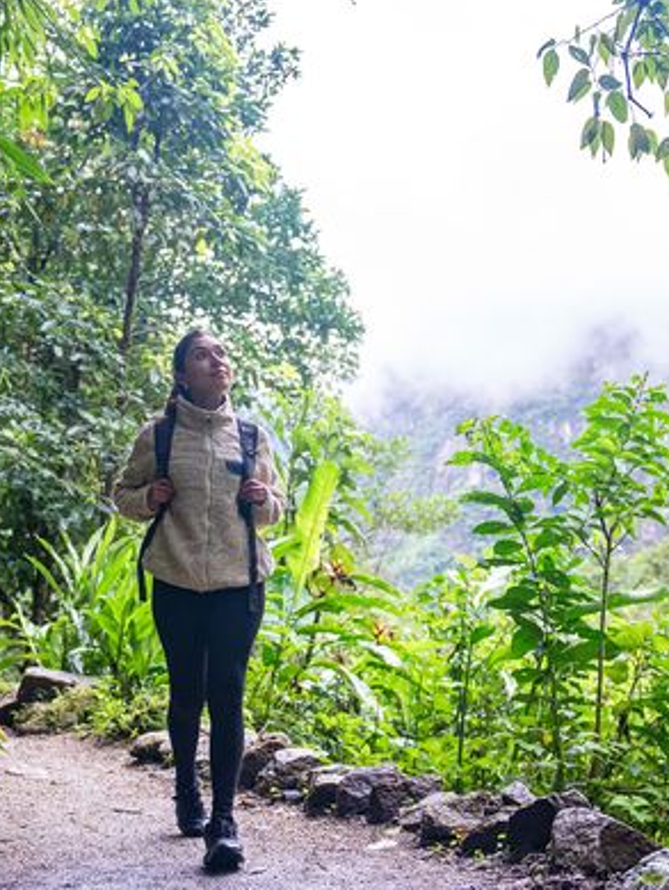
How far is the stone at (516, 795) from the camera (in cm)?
394.4
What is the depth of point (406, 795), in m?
4.293
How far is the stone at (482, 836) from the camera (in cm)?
368.2
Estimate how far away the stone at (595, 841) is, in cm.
322.5
